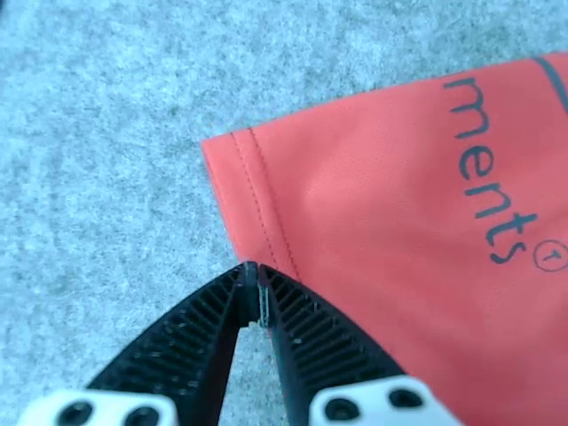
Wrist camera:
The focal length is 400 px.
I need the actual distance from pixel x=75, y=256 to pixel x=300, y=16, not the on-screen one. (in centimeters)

About 12.4 centimeters.

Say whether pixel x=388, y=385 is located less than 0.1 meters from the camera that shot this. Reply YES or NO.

YES.

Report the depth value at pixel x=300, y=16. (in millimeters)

About 157 millimeters.

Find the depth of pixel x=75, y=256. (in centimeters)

About 14.9 centimeters.

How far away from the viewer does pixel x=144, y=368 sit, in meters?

About 0.085 meters.

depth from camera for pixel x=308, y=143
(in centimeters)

About 14.2 centimeters.

